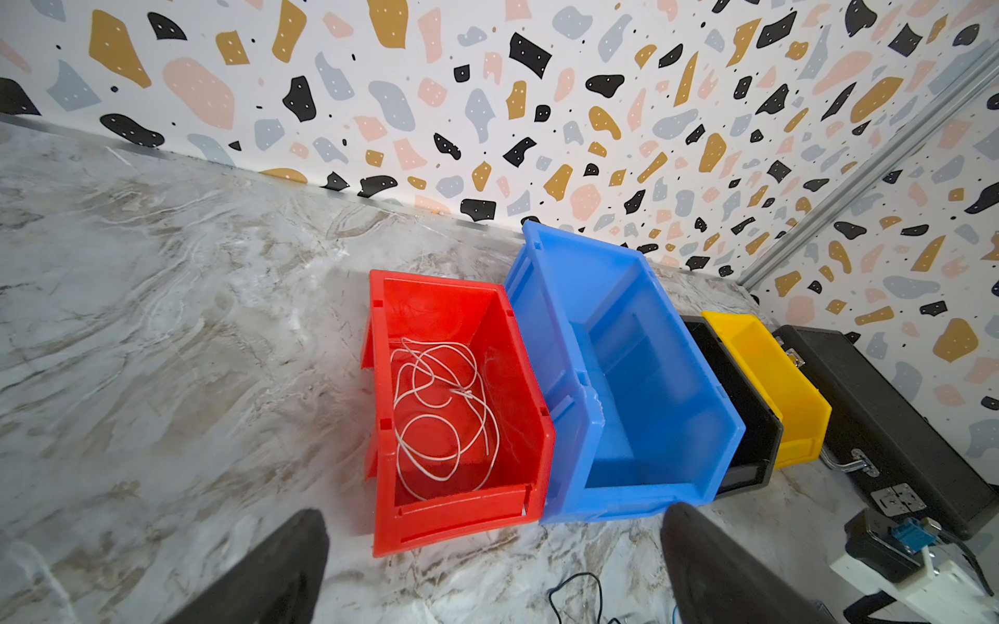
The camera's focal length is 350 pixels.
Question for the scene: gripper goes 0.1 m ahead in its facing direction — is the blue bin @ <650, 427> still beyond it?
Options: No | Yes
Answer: Yes
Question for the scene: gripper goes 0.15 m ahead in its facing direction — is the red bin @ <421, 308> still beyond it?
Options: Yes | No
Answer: Yes
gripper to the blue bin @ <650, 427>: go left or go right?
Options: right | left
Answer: right
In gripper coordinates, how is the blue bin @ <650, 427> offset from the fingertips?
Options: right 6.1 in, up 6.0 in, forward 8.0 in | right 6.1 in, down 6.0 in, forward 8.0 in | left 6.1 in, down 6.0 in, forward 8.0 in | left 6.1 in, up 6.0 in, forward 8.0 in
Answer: right 6.1 in, down 6.0 in, forward 8.0 in
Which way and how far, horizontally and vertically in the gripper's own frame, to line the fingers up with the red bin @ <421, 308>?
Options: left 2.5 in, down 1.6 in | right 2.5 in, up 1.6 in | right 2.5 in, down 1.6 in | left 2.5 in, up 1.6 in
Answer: left 2.5 in, down 1.6 in
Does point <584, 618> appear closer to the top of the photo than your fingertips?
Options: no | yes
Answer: no
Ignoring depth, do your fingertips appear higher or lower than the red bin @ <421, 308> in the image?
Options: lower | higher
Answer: lower
